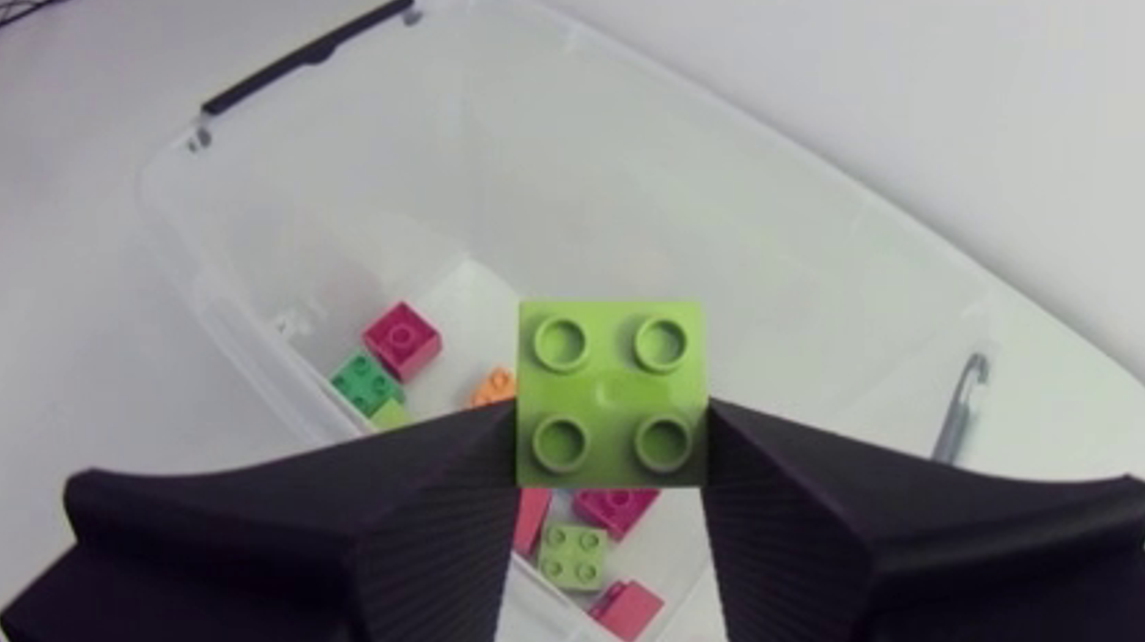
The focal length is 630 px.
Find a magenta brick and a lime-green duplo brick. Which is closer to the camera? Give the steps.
Magenta brick: pixel (610, 508), depth: about 28.3 cm
Lime-green duplo brick: pixel (610, 352), depth: about 10.0 cm
Compare the depths: 10.0 < 28.3
Closer: lime-green duplo brick
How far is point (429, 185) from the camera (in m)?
0.322
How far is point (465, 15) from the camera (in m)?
0.274
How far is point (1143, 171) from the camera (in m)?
0.343
